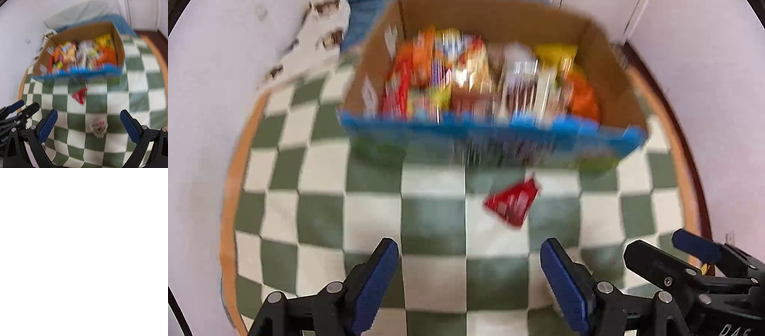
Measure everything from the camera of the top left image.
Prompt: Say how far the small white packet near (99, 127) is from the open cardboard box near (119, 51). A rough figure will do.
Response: 26 cm

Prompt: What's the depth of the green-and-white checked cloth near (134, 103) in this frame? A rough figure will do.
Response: 22 cm

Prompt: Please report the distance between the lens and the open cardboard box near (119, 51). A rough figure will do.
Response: 21 cm

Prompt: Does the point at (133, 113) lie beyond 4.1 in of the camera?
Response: yes

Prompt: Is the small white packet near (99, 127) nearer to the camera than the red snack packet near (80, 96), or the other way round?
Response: the small white packet

